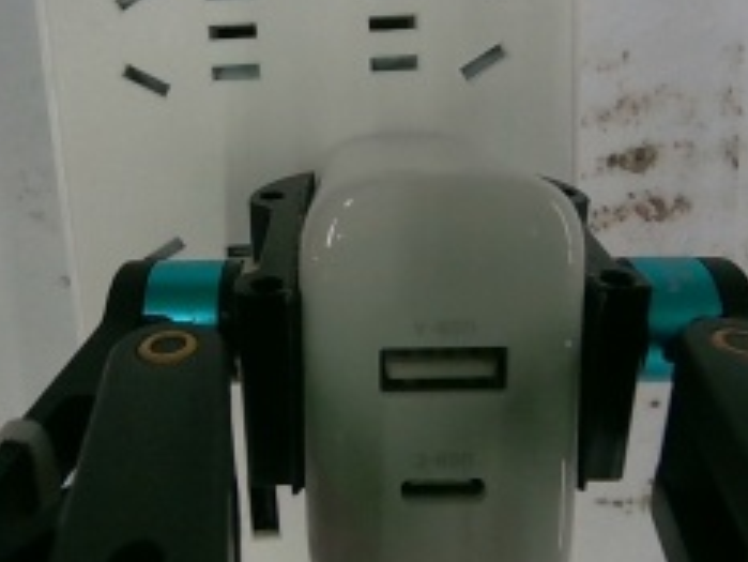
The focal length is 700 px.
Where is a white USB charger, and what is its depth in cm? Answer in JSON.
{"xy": [441, 361], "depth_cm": 7.7}
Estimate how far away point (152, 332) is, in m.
0.073
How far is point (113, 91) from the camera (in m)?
0.110
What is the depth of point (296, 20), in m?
0.109
